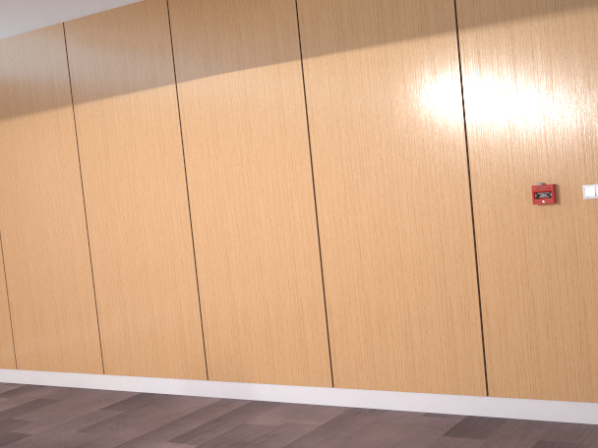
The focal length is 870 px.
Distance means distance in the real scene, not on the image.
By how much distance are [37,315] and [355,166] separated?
3372 mm

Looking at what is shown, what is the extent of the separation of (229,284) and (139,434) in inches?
51.0

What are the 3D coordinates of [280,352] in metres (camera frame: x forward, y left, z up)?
(6.22, 0.13, -0.92)

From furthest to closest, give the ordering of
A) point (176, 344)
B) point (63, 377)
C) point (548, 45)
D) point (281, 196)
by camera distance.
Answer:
point (63, 377)
point (176, 344)
point (281, 196)
point (548, 45)

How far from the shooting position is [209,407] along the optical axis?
6.29 metres

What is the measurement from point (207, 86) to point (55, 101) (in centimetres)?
156

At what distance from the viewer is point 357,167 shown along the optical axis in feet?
18.9

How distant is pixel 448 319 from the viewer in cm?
555

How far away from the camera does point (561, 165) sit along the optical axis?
5.12 metres

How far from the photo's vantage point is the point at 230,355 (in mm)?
6449

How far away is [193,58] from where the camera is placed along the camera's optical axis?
6.36m

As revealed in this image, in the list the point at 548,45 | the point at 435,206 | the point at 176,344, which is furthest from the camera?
the point at 176,344

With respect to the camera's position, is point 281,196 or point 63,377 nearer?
point 281,196

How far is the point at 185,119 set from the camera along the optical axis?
645 centimetres

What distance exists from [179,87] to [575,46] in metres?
2.82

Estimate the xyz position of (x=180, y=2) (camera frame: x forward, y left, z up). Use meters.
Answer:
(6.37, 0.87, 1.62)

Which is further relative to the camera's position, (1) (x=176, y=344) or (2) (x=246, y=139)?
(1) (x=176, y=344)

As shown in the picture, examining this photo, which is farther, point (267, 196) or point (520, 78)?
point (267, 196)

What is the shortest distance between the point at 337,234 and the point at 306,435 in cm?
136

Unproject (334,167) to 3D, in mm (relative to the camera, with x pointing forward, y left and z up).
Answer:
(5854, -236, 375)

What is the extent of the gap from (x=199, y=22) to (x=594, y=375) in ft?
11.7

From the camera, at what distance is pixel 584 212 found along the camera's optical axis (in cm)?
507

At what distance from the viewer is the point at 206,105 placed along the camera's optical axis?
20.8 feet
